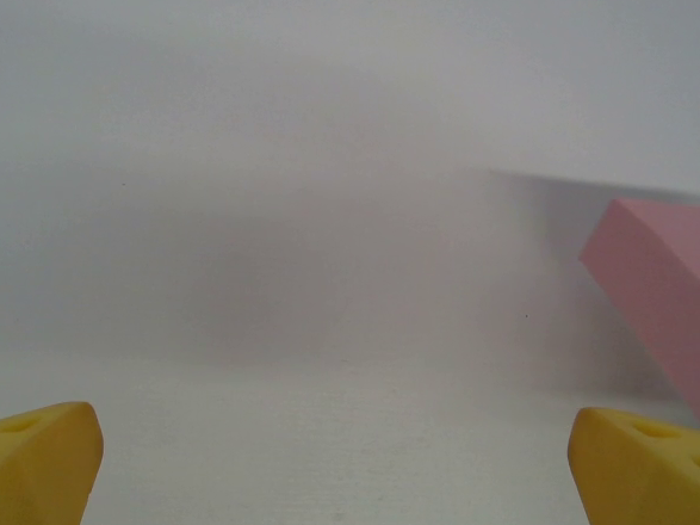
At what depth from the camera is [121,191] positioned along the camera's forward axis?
0.824 feet

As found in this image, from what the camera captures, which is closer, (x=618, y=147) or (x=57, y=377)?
(x=57, y=377)

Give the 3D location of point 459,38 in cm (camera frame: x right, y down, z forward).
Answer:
(8.1, -16.5, 34.3)

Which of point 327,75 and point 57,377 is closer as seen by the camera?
point 57,377

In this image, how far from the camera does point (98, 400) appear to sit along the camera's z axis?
0.22 meters

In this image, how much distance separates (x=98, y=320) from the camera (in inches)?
9.01

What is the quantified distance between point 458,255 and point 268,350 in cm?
12.7

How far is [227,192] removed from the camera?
0.27m

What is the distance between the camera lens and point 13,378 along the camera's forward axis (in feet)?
0.70

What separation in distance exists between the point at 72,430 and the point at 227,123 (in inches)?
8.95

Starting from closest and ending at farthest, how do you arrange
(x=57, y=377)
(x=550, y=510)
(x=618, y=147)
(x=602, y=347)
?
(x=57, y=377) < (x=550, y=510) < (x=602, y=347) < (x=618, y=147)

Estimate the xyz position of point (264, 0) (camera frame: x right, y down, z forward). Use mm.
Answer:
(-59, -179, 313)

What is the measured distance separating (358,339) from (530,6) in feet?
1.00

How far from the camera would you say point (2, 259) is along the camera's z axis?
0.745ft

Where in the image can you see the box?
(662, 288)

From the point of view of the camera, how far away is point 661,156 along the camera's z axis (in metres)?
0.35

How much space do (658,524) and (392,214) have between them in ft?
0.74

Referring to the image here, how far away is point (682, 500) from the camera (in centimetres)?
6.8
